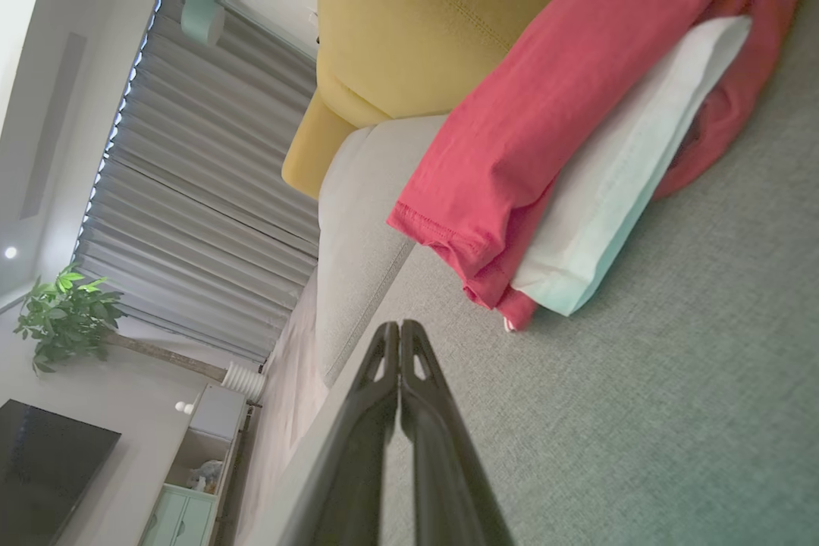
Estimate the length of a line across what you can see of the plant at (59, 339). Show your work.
Physical span ≈ 74.5 cm
Opposite edges: (45, 372), (84, 281)
Apparent span = √((84 - 45)² + (372 - 281)²) = 99 px
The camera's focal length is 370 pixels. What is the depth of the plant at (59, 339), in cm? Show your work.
Depth = focal length × physical span / apparent span = 370 × 74.5 / 99 = 278.4 cm
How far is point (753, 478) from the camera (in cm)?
10.1
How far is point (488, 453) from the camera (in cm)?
18.3
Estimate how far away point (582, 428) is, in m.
0.149
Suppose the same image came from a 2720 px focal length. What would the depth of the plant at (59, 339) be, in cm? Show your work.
Depth = focal length × physical span / apparent span = 2720 × 74.5 / 99 = 2046.9 cm
